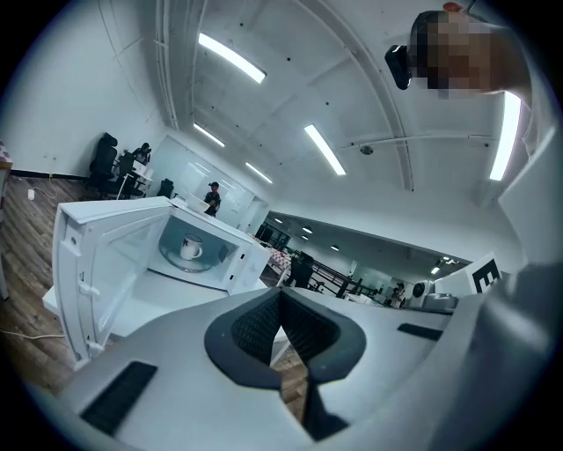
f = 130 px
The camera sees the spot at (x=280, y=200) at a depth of 557 cm.
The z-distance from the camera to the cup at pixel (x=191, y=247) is 47 cm.
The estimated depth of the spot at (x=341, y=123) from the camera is 223 cm.
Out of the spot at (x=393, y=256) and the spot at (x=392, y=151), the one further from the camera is the spot at (x=393, y=256).
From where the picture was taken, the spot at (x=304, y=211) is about 435 cm away.
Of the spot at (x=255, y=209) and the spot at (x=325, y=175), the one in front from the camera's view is the spot at (x=325, y=175).
